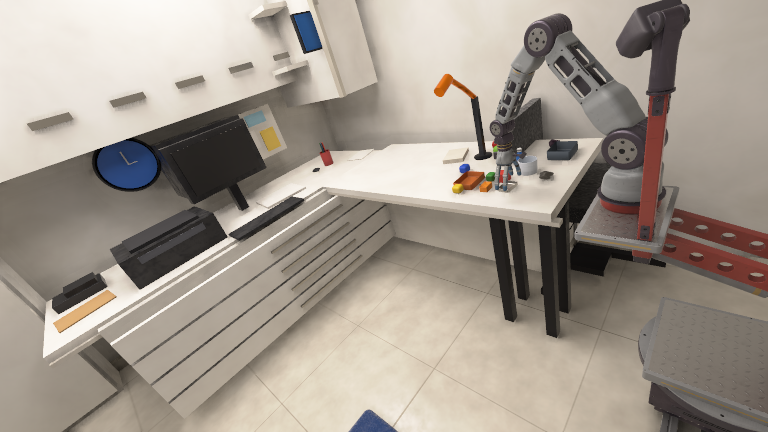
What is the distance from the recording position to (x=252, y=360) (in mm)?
2080

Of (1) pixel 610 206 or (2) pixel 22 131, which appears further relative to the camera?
(2) pixel 22 131

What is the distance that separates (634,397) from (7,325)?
3.09m

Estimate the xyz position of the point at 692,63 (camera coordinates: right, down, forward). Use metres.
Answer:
(1.412, -0.698, 1.467)

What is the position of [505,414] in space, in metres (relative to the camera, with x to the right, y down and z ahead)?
(0.523, 0.854, 1.379)

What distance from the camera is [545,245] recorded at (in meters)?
1.37

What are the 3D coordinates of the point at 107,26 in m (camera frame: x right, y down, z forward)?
(-1.586, -1.087, 1.838)

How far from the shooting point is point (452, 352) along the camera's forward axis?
1712 millimetres

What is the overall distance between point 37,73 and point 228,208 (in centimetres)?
125.3

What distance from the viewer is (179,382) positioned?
1703 millimetres

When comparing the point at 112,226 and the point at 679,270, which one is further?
the point at 112,226

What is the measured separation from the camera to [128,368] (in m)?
2.37

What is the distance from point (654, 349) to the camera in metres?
1.16

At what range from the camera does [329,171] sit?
8.654 feet

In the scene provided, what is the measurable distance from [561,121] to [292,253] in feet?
6.14

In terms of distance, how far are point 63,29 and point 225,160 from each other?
1.00 m

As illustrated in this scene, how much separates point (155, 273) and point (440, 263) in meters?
1.79

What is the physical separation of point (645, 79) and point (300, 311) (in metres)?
2.38

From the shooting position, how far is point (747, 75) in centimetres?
137.9

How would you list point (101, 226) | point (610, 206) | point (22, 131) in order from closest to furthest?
point (610, 206), point (22, 131), point (101, 226)

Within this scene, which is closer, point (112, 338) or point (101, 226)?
point (112, 338)

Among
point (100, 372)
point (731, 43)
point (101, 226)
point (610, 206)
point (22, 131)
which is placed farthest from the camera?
point (101, 226)

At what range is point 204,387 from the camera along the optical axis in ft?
5.90
